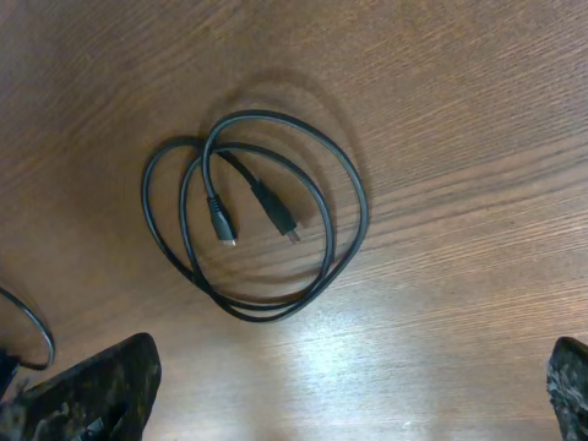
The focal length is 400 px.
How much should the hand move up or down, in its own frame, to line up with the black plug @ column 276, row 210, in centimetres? 4.2 cm down
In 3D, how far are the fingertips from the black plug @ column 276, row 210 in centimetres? 20.3 cm
